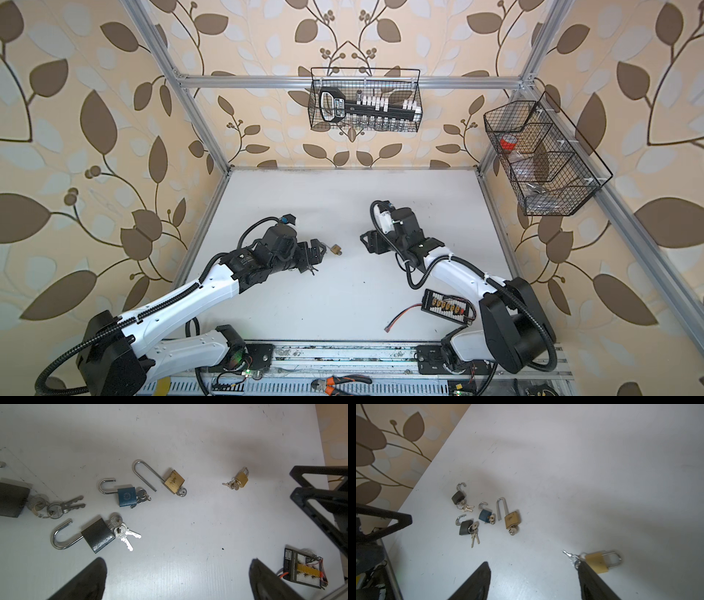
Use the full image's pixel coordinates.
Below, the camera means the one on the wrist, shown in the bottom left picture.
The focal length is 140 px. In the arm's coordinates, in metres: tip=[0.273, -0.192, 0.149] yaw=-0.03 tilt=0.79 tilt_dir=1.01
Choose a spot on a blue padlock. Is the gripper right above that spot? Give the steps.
Blue padlock: pixel (126, 496)
Going straight down, the gripper lands at: (133, 539)
Gap right in the picture ≈ -0.016 m
Gap up in the picture ≈ 0.058 m
Picture right, in the arm's axes = (cos(yaw), sin(yaw)) = (cos(-0.03), sin(-0.03)) = (1.000, -0.030)
Picture up, in the arm's axes = (-sin(yaw), cos(yaw)) = (0.030, 1.000)
Move = gap right * picture right + gap up * picture up = -0.016 * (1.000, -0.030) + 0.058 * (0.030, 1.000) = (-0.014, 0.058) m
New position = tip + move = (0.273, -0.192) + (-0.014, 0.058) = (0.259, -0.134) m
Distance to move = sqrt((-0.014)^2 + 0.058^2) = 0.060 m
Lined up (within 0.02 m)? 0.060 >= 0.02, so no
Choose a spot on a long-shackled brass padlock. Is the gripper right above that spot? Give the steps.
Long-shackled brass padlock: pixel (174, 481)
Going straight down, the gripper lands at: (133, 539)
Gap right in the picture ≈ 0.059 m
Gap up in the picture ≈ 0.084 m
Picture right, in the arm's axes = (cos(yaw), sin(yaw)) = (cos(-0.03), sin(-0.03)) = (1.000, -0.030)
Picture up, in the arm's axes = (-sin(yaw), cos(yaw)) = (0.030, 1.000)
Move = gap right * picture right + gap up * picture up = 0.059 * (1.000, -0.030) + 0.084 * (0.030, 1.000) = (0.062, 0.082) m
New position = tip + move = (0.273, -0.192) + (0.062, 0.082) = (0.335, -0.110) m
Distance to move = sqrt(0.062^2 + 0.082^2) = 0.103 m
Lined up (within 0.02 m)? 0.103 >= 0.02, so no
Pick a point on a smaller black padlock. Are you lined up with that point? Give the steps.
Smaller black padlock: pixel (98, 535)
Going straight down, the gripper lands at: (133, 539)
Gap right in the picture ≈ -0.047 m
Gap up in the picture ≈ 0.009 m
Picture right, in the arm's axes = (cos(yaw), sin(yaw)) = (cos(-0.03), sin(-0.03)) = (1.000, -0.030)
Picture up, in the arm's axes = (-sin(yaw), cos(yaw)) = (0.030, 1.000)
Move = gap right * picture right + gap up * picture up = -0.047 * (1.000, -0.030) + 0.009 * (0.030, 1.000) = (-0.047, 0.010) m
New position = tip + move = (0.273, -0.192) + (-0.047, 0.010) = (0.226, -0.182) m
Distance to move = sqrt((-0.047)^2 + 0.010^2) = 0.048 m
Lined up (within 0.02 m)? 0.048 >= 0.02, so no
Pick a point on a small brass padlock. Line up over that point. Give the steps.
Small brass padlock: pixel (241, 478)
Going straight down, the gripper lands at: (133, 539)
Gap right in the picture ≈ 0.218 m
Gap up in the picture ≈ 0.105 m
Picture right, in the arm's axes = (cos(yaw), sin(yaw)) = (cos(-0.03), sin(-0.03)) = (1.000, -0.030)
Picture up, in the arm's axes = (-sin(yaw), cos(yaw)) = (0.030, 1.000)
Move = gap right * picture right + gap up * picture up = 0.218 * (1.000, -0.030) + 0.105 * (0.030, 1.000) = (0.221, 0.098) m
New position = tip + move = (0.273, -0.192) + (0.221, 0.098) = (0.494, -0.094) m
Distance to move = sqrt(0.221^2 + 0.098^2) = 0.242 m
Lined up before the move (within 0.02 m)? 0.242 >= 0.02, so no
